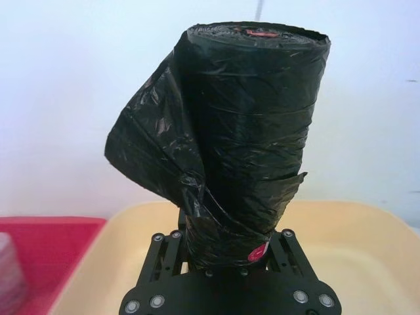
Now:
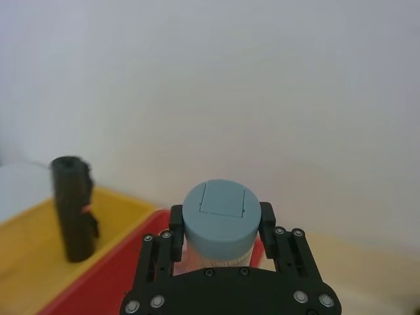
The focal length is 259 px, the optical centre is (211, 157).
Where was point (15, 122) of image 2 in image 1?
out of view
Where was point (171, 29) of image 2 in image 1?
out of view
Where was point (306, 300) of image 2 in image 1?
on the gripper
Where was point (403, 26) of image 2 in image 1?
out of view
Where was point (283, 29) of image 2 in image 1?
out of view
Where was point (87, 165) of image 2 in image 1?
out of view
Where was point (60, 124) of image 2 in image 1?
out of view
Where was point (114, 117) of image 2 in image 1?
out of view
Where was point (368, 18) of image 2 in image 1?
out of view
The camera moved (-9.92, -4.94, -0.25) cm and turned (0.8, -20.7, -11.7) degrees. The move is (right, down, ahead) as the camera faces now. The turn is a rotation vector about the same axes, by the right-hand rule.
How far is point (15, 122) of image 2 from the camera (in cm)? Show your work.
Match in image 1: out of view, so can't triangulate
Depth by eye ≈ 67.9 cm
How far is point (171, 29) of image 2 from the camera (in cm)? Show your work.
Match in image 1: out of view, so can't triangulate
Depth by eye ≈ 39.3 cm
